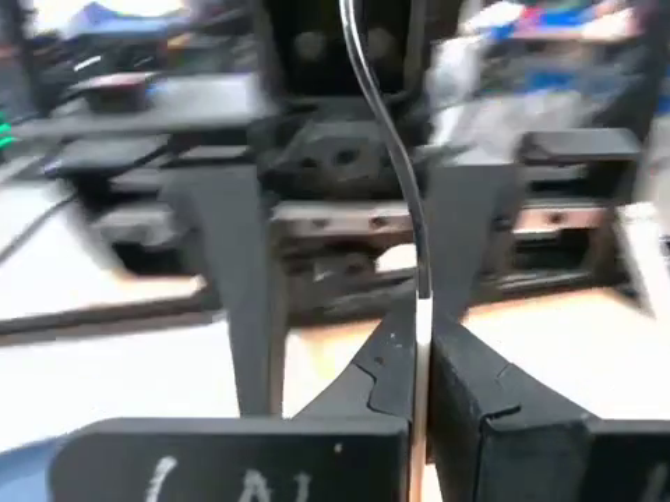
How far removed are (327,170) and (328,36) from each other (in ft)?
0.136

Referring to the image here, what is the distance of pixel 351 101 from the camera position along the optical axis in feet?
0.495

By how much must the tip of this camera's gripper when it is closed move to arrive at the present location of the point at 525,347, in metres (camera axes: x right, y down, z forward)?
(0.159, 0.071, 0.298)

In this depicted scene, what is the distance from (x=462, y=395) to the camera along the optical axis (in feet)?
0.212

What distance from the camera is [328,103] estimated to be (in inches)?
5.95

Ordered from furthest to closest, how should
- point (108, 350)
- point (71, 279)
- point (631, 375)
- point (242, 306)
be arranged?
1. point (71, 279)
2. point (108, 350)
3. point (631, 375)
4. point (242, 306)

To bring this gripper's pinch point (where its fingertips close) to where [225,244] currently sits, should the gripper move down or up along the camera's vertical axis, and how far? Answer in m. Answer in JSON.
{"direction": "up", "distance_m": 0.022}

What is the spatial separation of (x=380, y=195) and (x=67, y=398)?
1.131 feet

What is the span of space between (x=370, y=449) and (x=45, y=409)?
41.7 cm

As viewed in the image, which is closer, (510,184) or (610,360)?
(510,184)

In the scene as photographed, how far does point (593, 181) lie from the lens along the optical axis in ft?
0.507

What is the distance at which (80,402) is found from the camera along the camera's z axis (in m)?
0.373

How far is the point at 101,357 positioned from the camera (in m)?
0.416

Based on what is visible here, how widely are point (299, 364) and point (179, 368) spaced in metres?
0.104

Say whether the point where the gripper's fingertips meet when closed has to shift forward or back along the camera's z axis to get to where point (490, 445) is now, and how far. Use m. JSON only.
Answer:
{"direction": "back", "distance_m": 0.055}

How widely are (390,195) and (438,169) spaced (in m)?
0.030

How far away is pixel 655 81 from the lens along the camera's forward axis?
1.348ft

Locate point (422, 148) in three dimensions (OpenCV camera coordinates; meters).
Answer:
(0.030, -0.035, 0.154)

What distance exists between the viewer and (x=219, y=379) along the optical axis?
0.385 m

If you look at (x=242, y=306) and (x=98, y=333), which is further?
(x=98, y=333)

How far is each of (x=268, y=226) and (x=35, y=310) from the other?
44.9 centimetres

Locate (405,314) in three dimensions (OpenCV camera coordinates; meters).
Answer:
(0.016, 0.014, 0.100)

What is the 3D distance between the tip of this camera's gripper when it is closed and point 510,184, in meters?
0.056

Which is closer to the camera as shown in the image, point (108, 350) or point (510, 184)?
point (510, 184)

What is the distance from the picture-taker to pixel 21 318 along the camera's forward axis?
1.524ft

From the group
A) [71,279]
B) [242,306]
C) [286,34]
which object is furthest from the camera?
[71,279]

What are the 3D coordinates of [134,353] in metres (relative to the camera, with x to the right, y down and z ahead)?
(-0.178, 0.092, 0.418)
